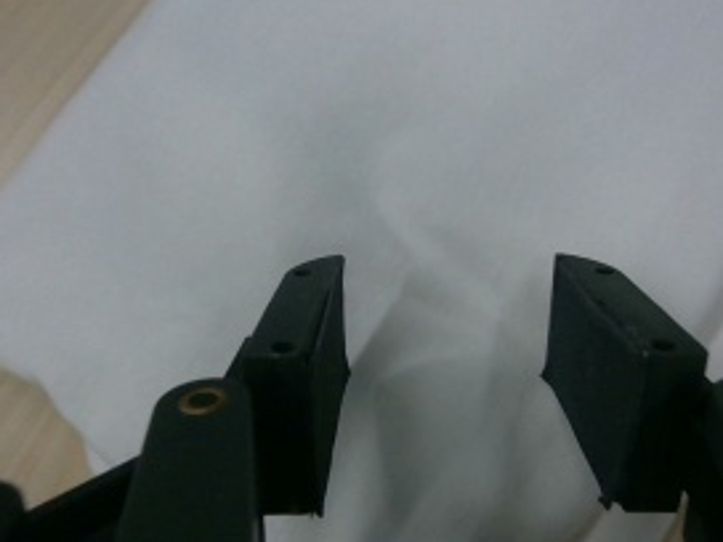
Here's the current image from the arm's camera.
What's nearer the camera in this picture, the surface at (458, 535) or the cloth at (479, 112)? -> the surface at (458, 535)
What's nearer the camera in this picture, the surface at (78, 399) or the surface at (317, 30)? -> the surface at (78, 399)
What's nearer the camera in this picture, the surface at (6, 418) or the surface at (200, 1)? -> the surface at (6, 418)
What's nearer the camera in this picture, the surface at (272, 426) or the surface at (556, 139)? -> the surface at (272, 426)
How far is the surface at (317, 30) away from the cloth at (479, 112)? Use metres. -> 0.060 m
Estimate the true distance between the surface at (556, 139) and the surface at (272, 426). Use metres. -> 0.092 m
